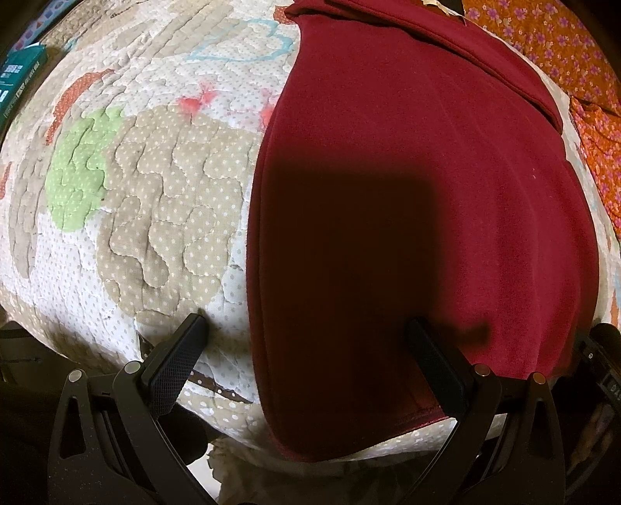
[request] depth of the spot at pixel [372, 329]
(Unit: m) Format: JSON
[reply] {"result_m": 0.113}
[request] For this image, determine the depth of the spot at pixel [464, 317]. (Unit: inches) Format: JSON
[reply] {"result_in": 4.7}
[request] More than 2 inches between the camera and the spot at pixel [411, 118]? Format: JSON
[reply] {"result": true}
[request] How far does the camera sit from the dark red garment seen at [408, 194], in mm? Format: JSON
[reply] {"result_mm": 122}
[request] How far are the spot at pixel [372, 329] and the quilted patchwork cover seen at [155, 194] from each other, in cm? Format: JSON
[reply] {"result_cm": 14.3}
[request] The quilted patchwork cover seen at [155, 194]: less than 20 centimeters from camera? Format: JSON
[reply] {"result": true}
